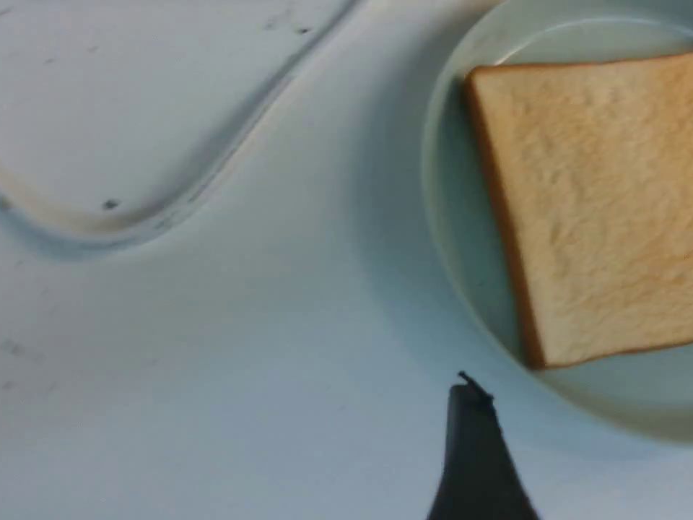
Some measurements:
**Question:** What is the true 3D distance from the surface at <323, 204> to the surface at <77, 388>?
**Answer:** 0.106 meters

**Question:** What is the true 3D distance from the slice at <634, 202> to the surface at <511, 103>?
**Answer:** 0.057 meters

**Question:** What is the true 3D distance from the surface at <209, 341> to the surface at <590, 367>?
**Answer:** 0.135 meters

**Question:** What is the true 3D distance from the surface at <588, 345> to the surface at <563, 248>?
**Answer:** 0.034 meters

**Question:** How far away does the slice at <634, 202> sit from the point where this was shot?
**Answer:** 0.232 meters

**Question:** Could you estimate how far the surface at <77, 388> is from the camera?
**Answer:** 0.222 meters

